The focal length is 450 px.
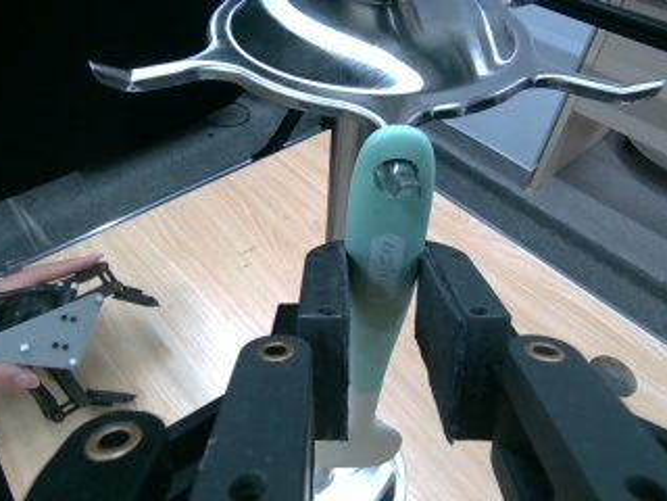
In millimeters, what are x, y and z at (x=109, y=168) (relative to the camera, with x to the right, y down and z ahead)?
(-788, -290, 1605)

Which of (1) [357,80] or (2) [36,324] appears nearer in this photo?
(1) [357,80]

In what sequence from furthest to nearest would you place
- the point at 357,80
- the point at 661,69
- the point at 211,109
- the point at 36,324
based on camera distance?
the point at 211,109 > the point at 661,69 > the point at 36,324 > the point at 357,80

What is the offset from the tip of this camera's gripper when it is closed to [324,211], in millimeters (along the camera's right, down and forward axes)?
(-24, -61, 528)

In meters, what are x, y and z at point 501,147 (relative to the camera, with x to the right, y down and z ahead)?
(0.616, -0.379, 1.646)

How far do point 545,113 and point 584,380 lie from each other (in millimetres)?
1604

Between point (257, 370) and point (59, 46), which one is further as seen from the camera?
point (59, 46)

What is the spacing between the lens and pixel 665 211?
1.588 m

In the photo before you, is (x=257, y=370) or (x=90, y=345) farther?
(x=90, y=345)

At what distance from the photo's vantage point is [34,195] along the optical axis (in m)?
1.497

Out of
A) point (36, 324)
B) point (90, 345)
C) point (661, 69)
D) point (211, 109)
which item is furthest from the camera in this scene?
point (211, 109)

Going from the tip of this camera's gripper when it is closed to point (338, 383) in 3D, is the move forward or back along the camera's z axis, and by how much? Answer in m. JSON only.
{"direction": "back", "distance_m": 0.033}

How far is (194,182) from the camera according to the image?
1.578m

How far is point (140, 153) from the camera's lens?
1.671 meters

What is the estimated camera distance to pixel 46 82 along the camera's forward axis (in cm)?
125.5

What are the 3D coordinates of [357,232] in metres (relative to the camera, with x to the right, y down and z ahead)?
(0.005, -0.004, 0.098)

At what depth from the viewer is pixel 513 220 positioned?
1.543m

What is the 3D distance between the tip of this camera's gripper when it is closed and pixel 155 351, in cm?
43.7

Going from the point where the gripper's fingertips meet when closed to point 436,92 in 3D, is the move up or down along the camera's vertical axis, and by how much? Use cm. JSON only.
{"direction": "up", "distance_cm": 3.9}

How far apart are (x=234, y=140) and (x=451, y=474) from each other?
61.20 inches

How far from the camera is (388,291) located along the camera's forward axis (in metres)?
0.111

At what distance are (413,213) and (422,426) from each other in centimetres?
39.6

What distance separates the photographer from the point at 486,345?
0.076 meters

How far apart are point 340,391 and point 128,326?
0.488 meters

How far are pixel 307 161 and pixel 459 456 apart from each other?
0.472m

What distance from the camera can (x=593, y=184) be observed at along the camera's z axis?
1.677 metres

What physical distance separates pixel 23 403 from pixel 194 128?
1505 mm
